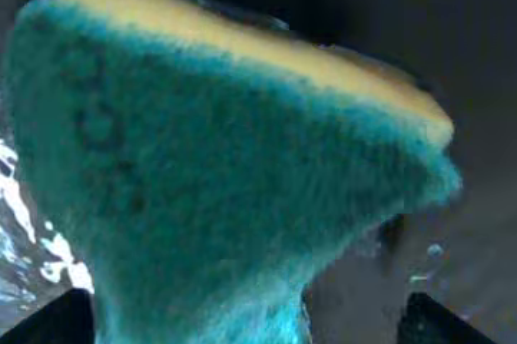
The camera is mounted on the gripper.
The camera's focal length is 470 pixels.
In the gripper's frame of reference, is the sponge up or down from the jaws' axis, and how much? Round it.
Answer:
up by 4 centimeters
